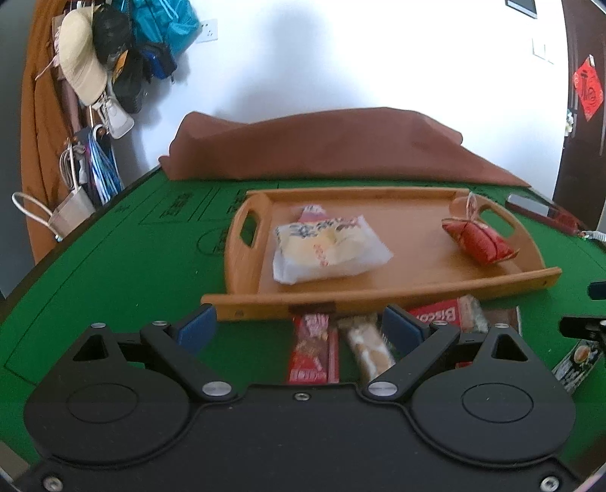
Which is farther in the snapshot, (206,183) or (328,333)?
(206,183)

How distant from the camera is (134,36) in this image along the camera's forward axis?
639 mm

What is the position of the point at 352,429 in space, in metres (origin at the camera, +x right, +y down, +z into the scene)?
(0.010, 0.038, 0.047)

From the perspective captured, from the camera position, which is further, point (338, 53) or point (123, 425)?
point (338, 53)

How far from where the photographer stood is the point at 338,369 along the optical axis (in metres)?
0.190

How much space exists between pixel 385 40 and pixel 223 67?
61.3 cm

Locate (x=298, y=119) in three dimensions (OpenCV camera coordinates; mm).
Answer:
(-8, -258, 574)

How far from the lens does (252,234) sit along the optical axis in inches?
14.48

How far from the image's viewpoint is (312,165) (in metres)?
0.562

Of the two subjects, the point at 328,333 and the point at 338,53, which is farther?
the point at 338,53

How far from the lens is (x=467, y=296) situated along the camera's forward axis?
7.84 inches

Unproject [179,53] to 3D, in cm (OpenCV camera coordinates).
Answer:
(-45.9, -69.7, 82.4)

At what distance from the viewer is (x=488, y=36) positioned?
0.756 meters

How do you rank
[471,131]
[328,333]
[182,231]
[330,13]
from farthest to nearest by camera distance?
[471,131] → [330,13] → [182,231] → [328,333]

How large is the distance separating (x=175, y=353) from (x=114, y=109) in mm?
837

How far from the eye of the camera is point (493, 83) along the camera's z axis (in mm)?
863

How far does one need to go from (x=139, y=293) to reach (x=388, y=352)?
0.259 metres

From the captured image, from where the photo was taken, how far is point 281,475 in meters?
0.036

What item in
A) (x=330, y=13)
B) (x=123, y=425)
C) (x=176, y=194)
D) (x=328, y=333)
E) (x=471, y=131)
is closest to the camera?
(x=123, y=425)

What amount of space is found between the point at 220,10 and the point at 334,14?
1.394 feet

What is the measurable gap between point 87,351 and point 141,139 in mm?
1216

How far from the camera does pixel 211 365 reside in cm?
19.8

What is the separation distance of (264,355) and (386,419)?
0.174 metres
